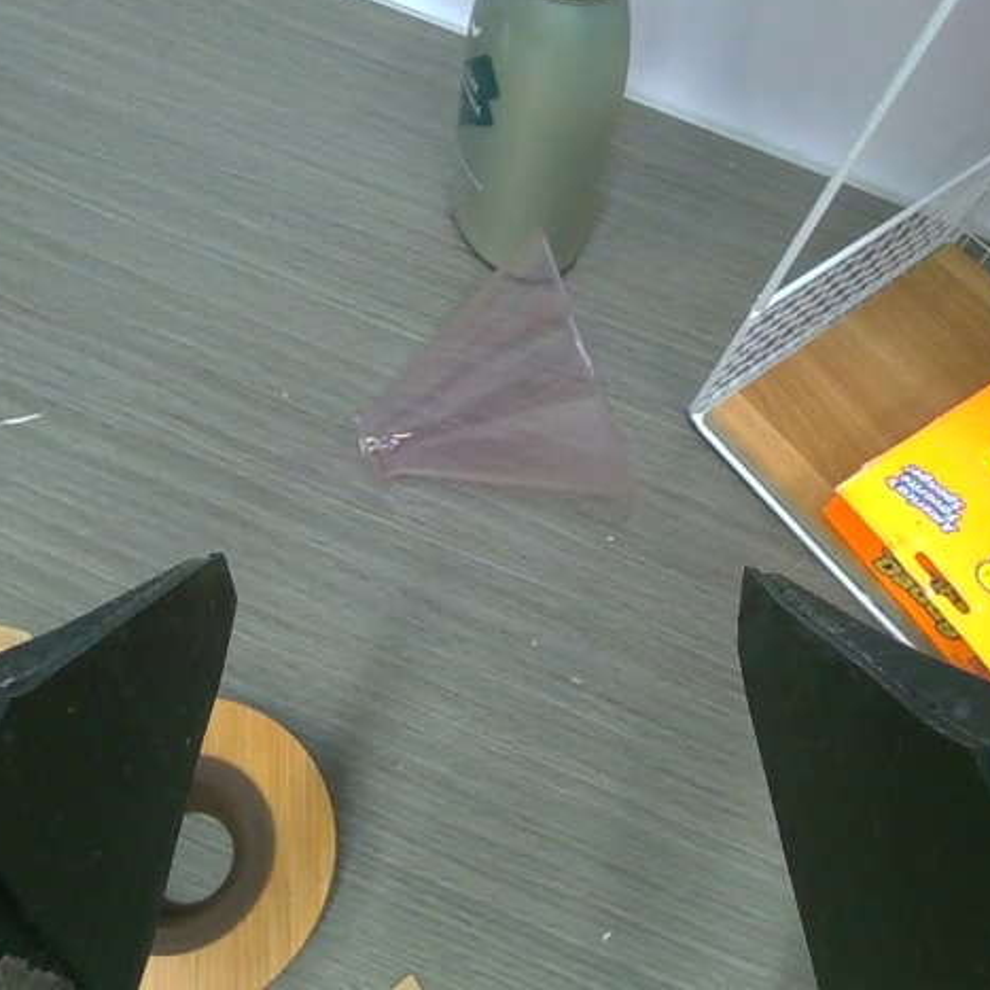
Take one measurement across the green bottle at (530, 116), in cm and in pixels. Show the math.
Actual size ≈ 6.9 cm
Edges: (459, 109), (615, 125)
Size in the image = √((615 - 459)² + (125 - 109)²) = 157 px
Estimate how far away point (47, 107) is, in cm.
46.6
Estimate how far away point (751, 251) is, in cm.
48.0
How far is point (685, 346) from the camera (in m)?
0.45
